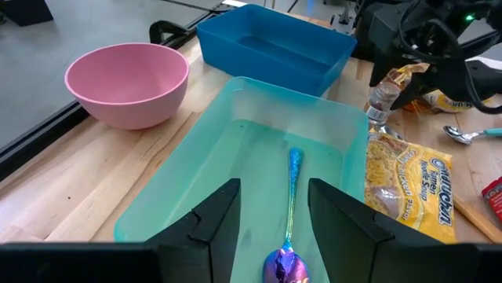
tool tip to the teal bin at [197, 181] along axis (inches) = 6.9
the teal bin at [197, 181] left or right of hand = left
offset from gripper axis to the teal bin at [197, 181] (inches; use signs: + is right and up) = -3.1, -3.6
